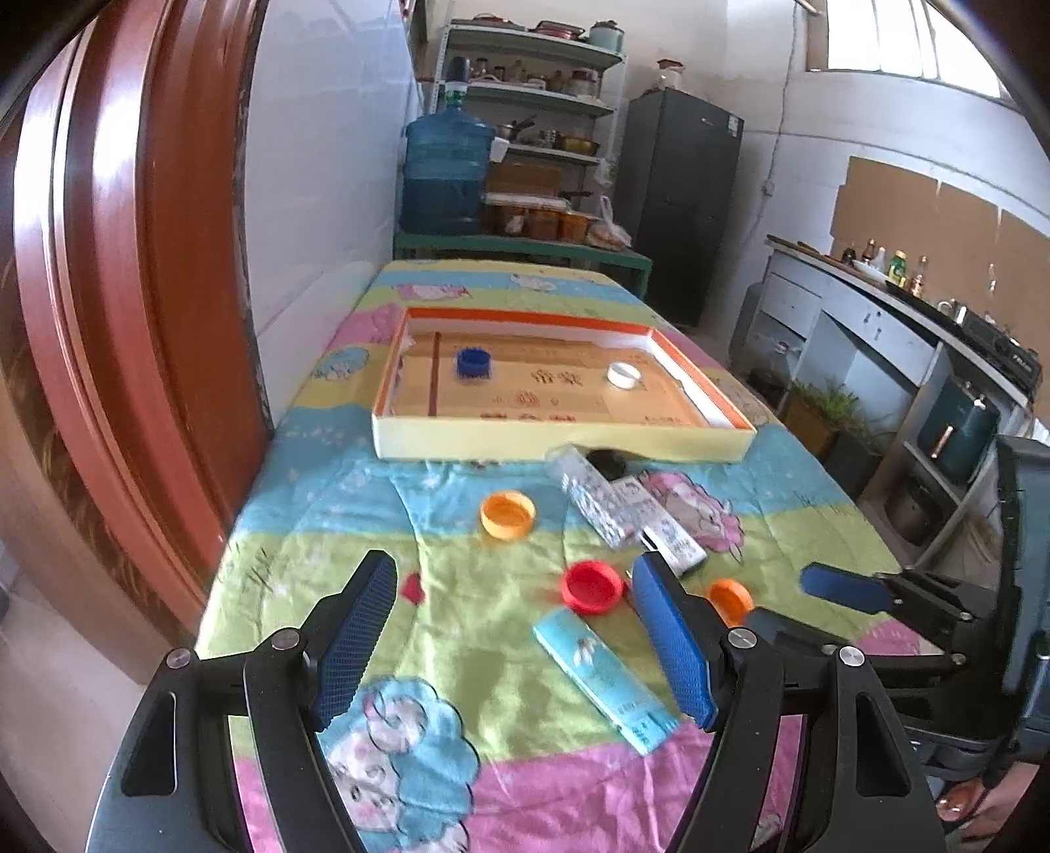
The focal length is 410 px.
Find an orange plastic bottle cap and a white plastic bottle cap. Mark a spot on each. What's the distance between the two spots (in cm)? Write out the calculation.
Orange plastic bottle cap: pixel (508, 514), depth ~ 23.7 cm
White plastic bottle cap: pixel (621, 374), depth ~ 39.5 cm
Offset across the image ~ 15.8 cm
Depth offset = 39.5 - 23.7 = 15.8 cm
Total distance = sqrt(offset across the image**2 + depth offset**2) = sqrt(15.8**2 + 15.8**2) = 22.3 cm
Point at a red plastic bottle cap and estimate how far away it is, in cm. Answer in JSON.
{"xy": [592, 588], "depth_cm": 20.3}
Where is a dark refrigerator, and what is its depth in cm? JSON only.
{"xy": [680, 149], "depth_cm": 163.2}
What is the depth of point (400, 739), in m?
0.13
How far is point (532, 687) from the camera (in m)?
0.16
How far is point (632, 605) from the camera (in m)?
0.20
